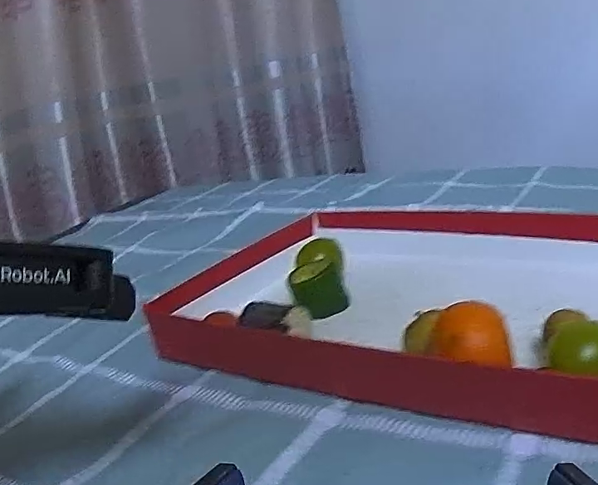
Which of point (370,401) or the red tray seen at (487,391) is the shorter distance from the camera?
Looks like the red tray seen at (487,391).

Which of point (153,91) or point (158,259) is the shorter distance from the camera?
Looks like point (158,259).

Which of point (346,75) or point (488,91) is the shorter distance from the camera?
Looks like point (488,91).

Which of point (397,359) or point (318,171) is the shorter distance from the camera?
Looks like point (397,359).

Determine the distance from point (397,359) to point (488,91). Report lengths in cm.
It comes to 106.7 centimeters.

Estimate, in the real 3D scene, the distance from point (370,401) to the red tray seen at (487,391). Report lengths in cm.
Straight line: 6.1 centimeters.

